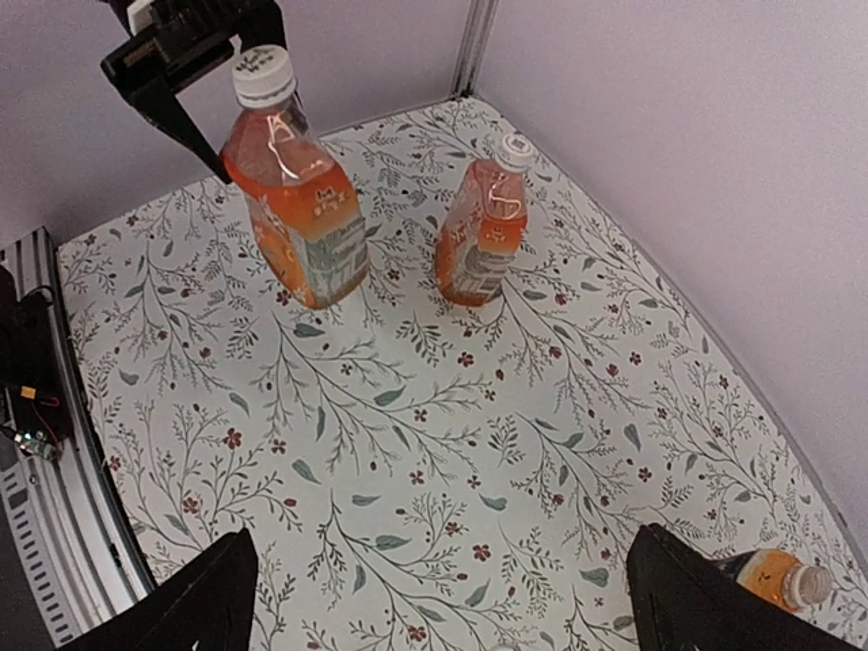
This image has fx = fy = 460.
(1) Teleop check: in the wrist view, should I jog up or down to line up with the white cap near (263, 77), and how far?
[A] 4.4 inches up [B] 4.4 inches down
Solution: A
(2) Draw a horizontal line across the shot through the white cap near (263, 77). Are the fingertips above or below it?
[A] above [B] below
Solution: B
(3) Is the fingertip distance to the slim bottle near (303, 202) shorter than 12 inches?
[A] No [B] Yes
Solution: B
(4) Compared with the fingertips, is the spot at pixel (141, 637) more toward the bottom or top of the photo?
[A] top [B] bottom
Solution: B
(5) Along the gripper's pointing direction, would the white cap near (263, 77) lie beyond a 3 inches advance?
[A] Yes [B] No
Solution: A
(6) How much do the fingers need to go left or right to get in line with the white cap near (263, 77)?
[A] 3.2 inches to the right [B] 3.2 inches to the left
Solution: B
